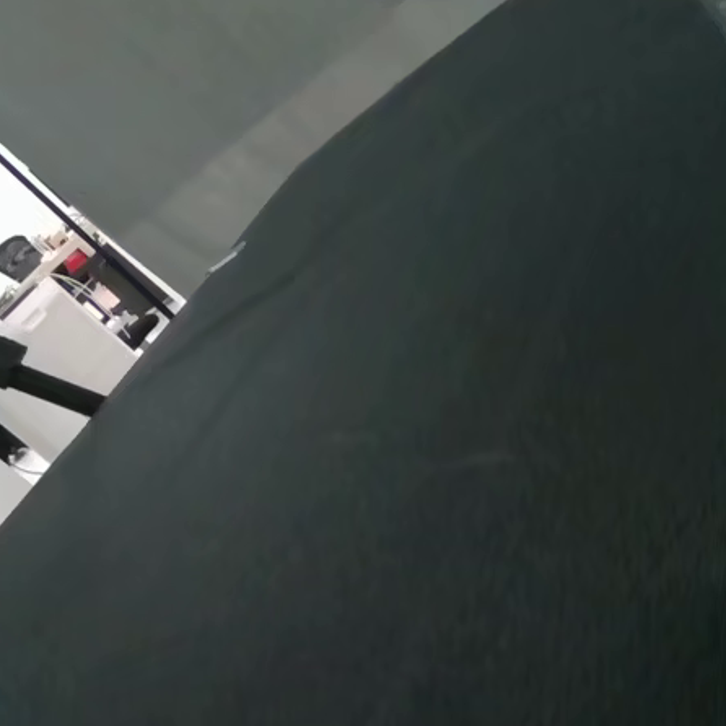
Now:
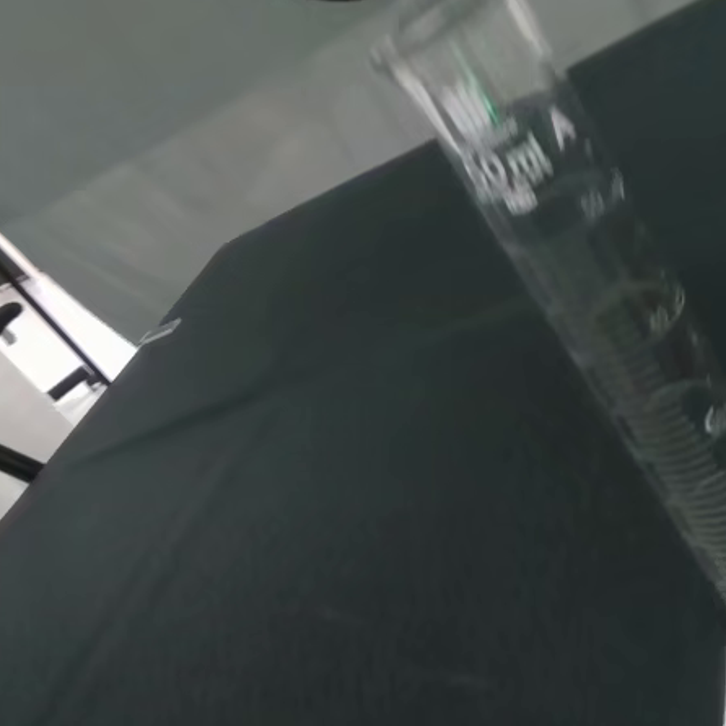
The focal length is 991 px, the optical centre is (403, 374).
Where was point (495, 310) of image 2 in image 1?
[550, 108]
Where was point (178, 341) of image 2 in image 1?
[241, 258]
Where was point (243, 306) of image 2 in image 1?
[302, 208]
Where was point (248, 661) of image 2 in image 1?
[251, 507]
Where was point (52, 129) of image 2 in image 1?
[157, 126]
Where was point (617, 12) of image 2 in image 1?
out of view
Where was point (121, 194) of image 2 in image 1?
[228, 184]
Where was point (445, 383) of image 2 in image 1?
[489, 191]
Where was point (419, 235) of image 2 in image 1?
[477, 83]
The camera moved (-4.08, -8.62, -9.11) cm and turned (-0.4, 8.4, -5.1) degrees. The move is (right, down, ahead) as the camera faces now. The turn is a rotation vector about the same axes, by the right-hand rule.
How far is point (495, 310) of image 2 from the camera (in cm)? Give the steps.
In image 1: (550, 108)
Lens distortion: small
With the camera's turn undone = (550, 108) rotated by (0.4, -8.4, 5.1) degrees = (427, 112)
Parallax in y = 112 - 310 = -198 px
Pixels from centre = 112 - 374 = -262 px
Depth = (focal length * move down - pixels from centre * move ahead) / parallax = (991 * (-8.62) - (-262) * (-9.11)) / (-198) = (-8542.42 - 2386.82) / (-198) = -10929.24 / (-198) = 55.2 cm
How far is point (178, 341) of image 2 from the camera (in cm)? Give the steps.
In image 1: (241, 258)
Lens distortion: small
With the camera's turn undone = (241, 258) rotated by (0.4, -8.4, 5.1) degrees = (99, 226)
Parallax in y = 226 - 341 = -115 px
Pixels from centre = 226 - 374 = -148 px
Depth = (focal length * move down - pixels from centre * move ahead) / parallax = (991 * (-8.62) - (-148) * (-9.11)) / (-115) = (-8542.42 - 1348.28) / (-115) = -9890.7 / (-115) = 86.0 cm
